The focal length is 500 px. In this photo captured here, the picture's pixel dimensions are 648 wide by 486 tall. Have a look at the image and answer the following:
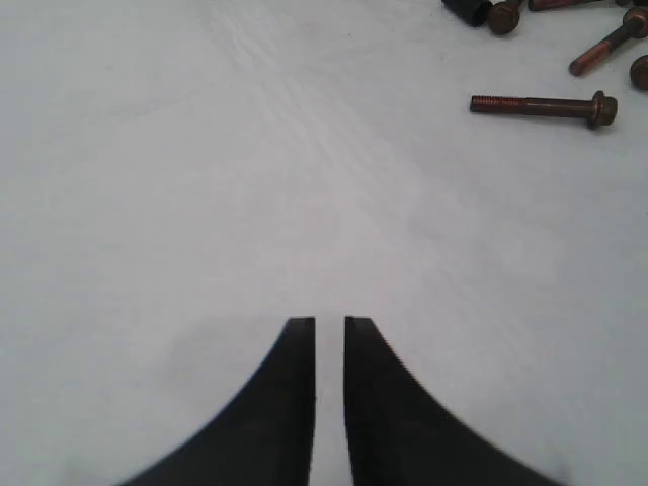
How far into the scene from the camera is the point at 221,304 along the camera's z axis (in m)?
0.210

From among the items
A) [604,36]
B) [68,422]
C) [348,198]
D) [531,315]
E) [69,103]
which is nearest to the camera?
[68,422]

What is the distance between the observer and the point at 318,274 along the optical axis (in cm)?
21.8

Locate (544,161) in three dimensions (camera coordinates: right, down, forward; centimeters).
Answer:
(11.2, -3.1, 25.7)

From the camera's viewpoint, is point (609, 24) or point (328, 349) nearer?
point (328, 349)

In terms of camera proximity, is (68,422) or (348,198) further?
(348,198)

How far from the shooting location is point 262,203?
243 millimetres

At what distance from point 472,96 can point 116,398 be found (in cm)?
22.7

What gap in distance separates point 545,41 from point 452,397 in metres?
0.241

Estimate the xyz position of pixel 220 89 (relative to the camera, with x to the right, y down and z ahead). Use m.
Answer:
(-0.061, -0.077, 0.292)

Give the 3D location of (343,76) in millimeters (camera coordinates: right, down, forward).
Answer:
(11, -87, 299)

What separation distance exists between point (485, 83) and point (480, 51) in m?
0.031

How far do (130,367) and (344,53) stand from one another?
218 millimetres

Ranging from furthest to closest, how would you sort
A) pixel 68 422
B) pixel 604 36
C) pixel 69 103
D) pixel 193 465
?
pixel 604 36
pixel 69 103
pixel 68 422
pixel 193 465

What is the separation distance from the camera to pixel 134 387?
19.0 cm

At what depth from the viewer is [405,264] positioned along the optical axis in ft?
0.725

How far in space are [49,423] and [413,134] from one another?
0.688ft

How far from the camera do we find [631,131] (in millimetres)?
270

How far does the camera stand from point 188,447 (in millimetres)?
67

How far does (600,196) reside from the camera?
0.798ft

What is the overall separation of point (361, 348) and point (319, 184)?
15.8cm

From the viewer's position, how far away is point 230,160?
0.259m

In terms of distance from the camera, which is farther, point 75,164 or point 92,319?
point 75,164
